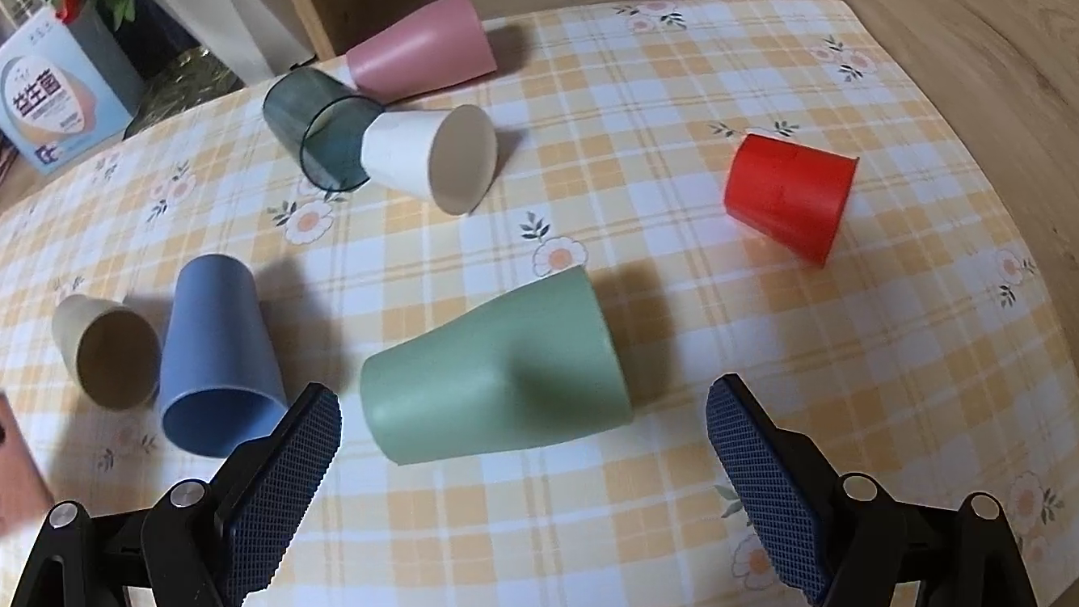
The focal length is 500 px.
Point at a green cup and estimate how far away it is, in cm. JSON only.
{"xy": [475, 385], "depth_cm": 18.3}
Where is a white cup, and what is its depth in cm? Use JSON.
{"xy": [439, 156], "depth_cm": 26.7}
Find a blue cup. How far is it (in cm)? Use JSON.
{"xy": [219, 378], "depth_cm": 19.3}
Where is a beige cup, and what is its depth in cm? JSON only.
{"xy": [107, 346], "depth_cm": 26.0}
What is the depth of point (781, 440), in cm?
8.1
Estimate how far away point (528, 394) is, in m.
0.179
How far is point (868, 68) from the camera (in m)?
0.344
